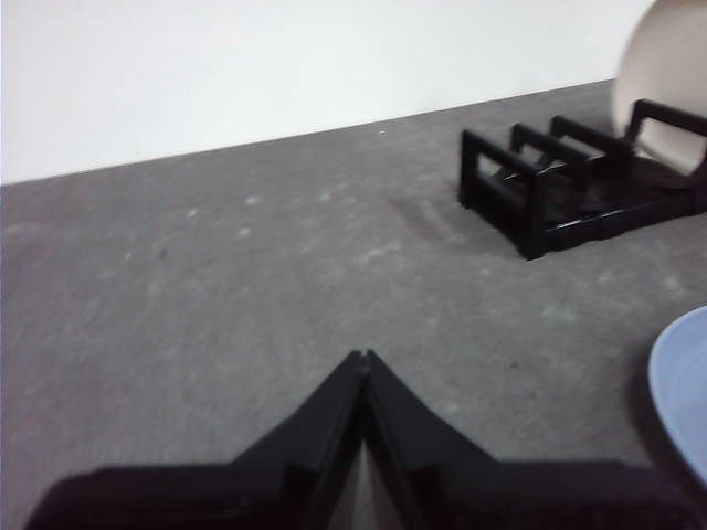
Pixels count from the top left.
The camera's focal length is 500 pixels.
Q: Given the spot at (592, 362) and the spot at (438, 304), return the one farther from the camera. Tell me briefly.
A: I think the spot at (438, 304).
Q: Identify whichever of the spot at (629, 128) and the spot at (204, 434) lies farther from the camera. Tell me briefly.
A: That would be the spot at (629, 128).
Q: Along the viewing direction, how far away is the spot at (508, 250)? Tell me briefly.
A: About 430 millimeters.
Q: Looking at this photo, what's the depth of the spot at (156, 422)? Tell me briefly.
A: 299 millimeters, roughly.
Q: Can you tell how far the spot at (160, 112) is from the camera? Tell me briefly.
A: About 670 millimeters.
